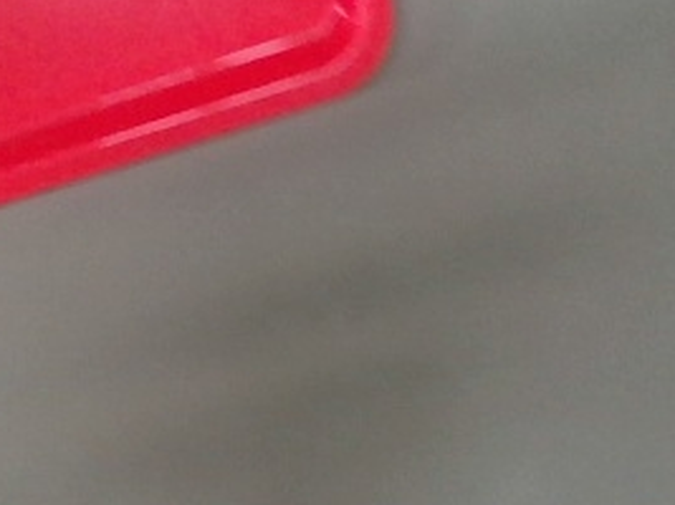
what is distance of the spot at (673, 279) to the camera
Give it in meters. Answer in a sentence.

Measured from the camera, the spot at (673, 279) is 0.513 m away.

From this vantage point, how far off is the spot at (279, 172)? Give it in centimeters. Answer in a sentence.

The distance from the camera to the spot at (279, 172) is 48.7 cm.

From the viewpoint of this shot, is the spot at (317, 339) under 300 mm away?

No

